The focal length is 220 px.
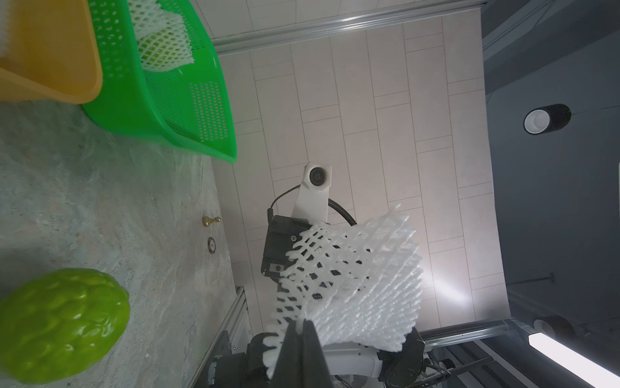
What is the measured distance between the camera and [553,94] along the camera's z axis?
1.770 metres

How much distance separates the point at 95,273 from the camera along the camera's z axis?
0.580ft

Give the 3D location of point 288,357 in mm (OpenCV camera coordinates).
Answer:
(-4, 47, 71)

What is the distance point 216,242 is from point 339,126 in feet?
1.604

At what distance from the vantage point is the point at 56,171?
20.9 centimetres

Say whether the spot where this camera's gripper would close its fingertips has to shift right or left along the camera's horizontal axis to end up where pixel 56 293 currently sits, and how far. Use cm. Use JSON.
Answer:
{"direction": "left", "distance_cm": 17.2}

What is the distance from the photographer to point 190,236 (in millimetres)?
444

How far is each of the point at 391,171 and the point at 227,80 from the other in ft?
1.928

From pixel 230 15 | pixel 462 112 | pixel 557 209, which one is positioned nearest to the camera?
pixel 230 15

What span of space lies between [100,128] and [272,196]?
1.537 feet

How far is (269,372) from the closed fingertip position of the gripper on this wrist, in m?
0.143

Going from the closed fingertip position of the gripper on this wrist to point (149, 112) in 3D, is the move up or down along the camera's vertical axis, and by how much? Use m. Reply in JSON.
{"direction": "up", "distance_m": 0.140}

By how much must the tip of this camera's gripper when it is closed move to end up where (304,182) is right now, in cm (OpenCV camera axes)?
(0.4, -7.8, 20.5)

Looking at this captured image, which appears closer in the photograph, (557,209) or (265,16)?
(265,16)

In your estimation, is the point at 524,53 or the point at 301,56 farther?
the point at 524,53

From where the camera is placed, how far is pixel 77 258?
216 mm

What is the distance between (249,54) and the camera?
0.669 metres

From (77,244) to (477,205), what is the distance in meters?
0.949

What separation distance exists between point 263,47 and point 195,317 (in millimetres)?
701

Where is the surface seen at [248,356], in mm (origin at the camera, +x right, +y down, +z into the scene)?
(-104, 283, 430)

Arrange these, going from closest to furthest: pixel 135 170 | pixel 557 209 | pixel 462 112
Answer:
pixel 135 170, pixel 462 112, pixel 557 209

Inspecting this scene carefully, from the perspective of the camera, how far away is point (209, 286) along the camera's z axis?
48.7cm

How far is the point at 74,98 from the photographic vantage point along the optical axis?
17.2cm

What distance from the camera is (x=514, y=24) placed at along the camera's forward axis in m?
1.795

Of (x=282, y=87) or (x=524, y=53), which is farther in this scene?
(x=524, y=53)

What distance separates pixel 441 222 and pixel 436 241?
0.201 feet

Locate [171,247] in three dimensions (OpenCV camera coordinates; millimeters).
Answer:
(-223, 71, 373)
